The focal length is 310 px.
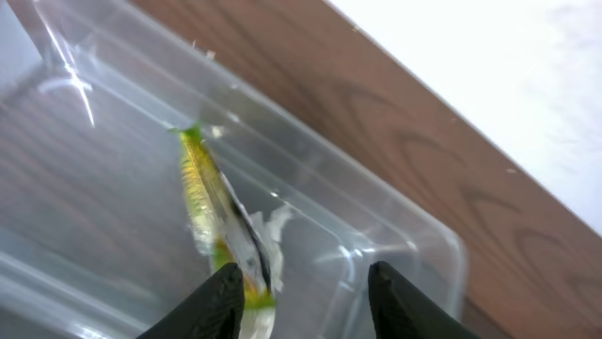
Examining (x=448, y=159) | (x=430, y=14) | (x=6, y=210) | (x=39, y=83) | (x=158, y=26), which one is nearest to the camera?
(x=6, y=210)

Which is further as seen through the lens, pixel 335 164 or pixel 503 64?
pixel 503 64

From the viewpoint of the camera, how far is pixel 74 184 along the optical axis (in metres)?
0.20

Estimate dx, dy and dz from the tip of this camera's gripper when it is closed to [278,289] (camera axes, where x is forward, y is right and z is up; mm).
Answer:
(143, -18, -59)

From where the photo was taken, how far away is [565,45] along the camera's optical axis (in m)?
0.28

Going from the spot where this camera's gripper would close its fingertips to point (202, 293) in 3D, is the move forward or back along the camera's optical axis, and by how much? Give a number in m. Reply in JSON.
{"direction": "back", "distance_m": 0.023}

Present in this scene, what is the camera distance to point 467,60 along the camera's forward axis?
1.113ft

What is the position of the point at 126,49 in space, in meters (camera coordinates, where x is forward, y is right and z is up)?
(0.236, -0.138, 0.094)

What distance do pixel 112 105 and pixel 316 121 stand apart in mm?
175

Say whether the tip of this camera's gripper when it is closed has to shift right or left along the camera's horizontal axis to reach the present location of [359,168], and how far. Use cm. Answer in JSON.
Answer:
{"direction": "right", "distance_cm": 5.8}

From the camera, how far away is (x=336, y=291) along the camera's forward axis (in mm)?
257

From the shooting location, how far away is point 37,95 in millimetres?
210

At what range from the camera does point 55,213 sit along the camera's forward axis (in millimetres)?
197

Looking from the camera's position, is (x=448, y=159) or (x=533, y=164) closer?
(x=448, y=159)

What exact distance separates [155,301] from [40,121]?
0.15 metres

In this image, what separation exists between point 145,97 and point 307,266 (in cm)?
18.8

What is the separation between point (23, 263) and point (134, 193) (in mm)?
72

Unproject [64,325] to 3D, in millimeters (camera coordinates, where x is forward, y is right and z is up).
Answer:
(184, -145, -94)

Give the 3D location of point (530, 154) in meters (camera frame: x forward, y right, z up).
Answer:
(0.395, 0.296, 0.020)

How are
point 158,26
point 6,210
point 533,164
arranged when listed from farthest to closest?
1. point 533,164
2. point 158,26
3. point 6,210

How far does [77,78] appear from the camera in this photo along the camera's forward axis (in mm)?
227

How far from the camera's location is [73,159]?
0.686 feet

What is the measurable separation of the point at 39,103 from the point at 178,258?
0.473 ft

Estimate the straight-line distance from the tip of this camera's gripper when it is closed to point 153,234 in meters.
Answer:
0.16

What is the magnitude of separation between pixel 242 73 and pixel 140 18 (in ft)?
0.30

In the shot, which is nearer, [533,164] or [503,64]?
[503,64]

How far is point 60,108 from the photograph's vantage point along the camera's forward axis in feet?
0.70
